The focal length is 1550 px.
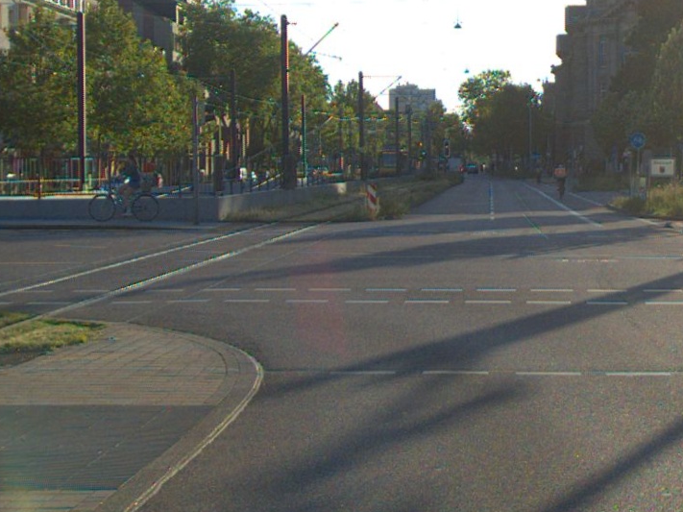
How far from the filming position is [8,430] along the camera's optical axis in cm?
944

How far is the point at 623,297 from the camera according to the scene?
18.5 metres

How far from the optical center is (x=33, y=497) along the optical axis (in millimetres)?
7467

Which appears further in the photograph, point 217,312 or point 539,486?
point 217,312

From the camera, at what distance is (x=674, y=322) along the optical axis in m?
15.6

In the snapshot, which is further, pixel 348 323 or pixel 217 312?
pixel 217 312

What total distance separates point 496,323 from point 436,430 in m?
6.38

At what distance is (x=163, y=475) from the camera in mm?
7919

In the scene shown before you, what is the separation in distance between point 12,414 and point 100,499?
2917 mm

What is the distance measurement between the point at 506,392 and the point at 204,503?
3833mm

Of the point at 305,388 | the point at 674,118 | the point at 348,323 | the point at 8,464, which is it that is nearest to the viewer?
the point at 8,464

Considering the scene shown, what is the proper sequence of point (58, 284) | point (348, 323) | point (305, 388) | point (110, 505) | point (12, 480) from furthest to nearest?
point (58, 284), point (348, 323), point (305, 388), point (12, 480), point (110, 505)

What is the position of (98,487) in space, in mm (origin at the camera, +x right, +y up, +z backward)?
(-1143, -1049, -7701)

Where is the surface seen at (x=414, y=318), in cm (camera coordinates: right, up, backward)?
(76, -62, -1625)

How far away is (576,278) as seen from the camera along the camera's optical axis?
2167 centimetres

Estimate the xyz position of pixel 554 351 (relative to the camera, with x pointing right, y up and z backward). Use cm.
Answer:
(181, -78, -1315)

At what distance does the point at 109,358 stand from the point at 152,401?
2295mm

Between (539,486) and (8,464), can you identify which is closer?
(539,486)

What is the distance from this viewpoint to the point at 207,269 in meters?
24.7

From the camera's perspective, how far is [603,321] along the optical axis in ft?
51.3

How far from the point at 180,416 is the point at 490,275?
1296cm

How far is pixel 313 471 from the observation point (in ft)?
26.6

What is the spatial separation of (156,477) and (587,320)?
862 centimetres
